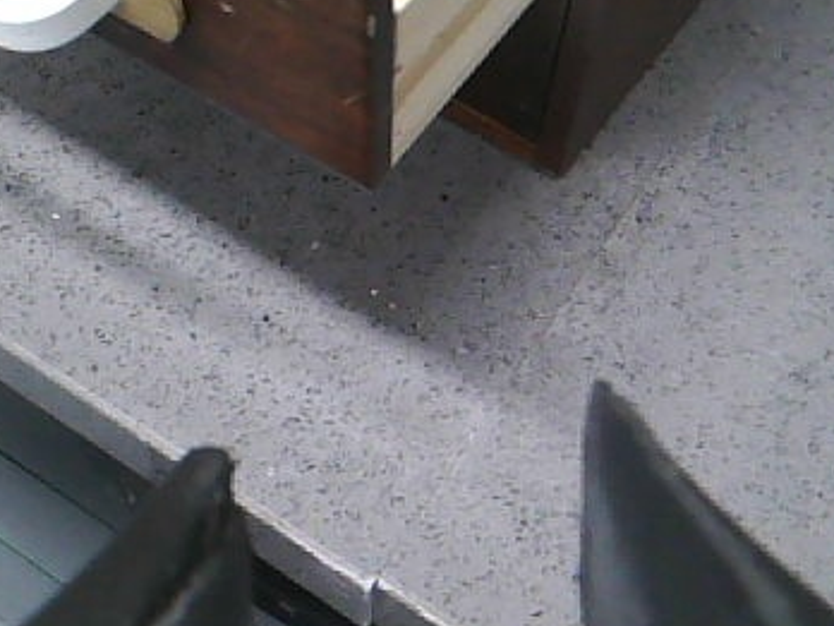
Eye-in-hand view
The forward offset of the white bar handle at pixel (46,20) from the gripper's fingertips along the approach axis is 187 mm.
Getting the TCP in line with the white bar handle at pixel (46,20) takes 90 mm left and 11 mm up.
